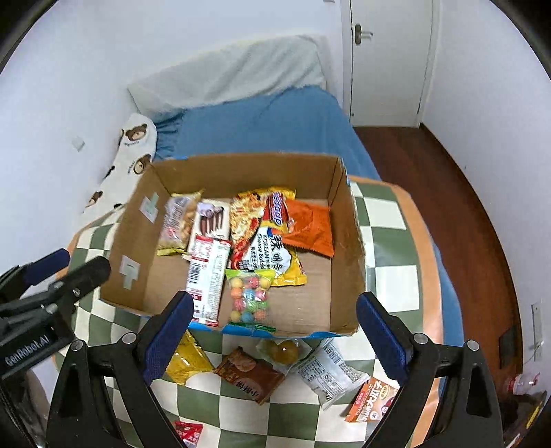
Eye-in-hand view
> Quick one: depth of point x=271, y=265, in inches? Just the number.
13.8
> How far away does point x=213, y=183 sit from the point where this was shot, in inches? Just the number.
16.6
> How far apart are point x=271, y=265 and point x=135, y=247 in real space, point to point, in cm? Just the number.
26.0
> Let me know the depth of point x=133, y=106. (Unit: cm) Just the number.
151.4
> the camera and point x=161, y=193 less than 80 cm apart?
yes
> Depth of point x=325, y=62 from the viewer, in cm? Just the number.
172.6
